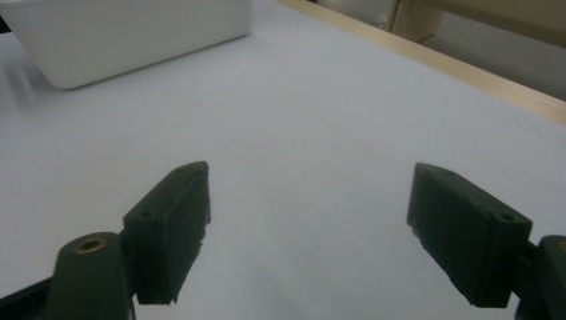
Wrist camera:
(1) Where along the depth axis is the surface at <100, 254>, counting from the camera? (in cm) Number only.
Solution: 6.1
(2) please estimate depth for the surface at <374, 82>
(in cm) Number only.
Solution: 34.0
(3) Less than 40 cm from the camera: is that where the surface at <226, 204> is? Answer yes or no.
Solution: yes
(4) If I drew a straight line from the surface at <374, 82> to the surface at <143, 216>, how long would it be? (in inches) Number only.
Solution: 12.8
